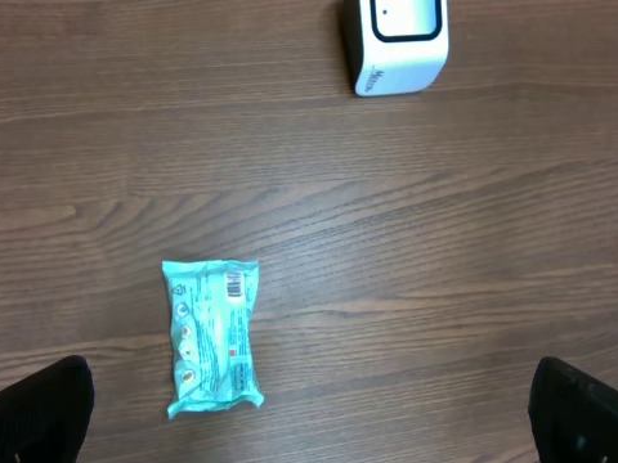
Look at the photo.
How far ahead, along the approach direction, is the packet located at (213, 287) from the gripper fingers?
Roughly 238 mm
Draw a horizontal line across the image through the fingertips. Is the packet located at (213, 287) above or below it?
Above
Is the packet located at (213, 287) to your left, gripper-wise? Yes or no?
Yes
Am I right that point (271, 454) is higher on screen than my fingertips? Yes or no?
No
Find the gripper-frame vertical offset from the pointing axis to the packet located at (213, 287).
132 mm down
